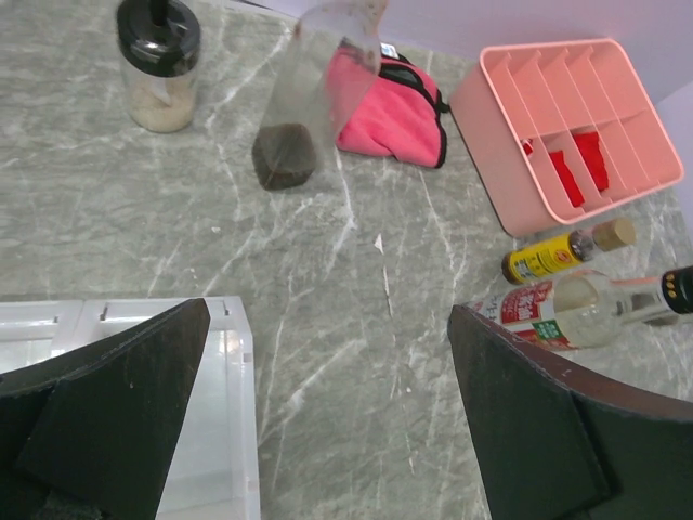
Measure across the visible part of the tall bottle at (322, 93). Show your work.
Physical span ≈ 6.5 cm
Endpoints: (278, 78), (358, 106)
Apparent span = √((358 − 278)² + (106 − 78)²) = 85 px
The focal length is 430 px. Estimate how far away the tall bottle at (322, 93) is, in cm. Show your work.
Depth = focal length × physical span ÷ apparent span = 430 × 6.5 ÷ 85 = 32.9 cm
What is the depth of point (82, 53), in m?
0.409
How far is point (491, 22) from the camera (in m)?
0.569
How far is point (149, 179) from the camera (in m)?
0.402
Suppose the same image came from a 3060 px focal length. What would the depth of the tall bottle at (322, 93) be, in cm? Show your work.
Depth = focal length × physical span ÷ apparent span = 3060 × 6.5 ÷ 85 = 234.0 cm
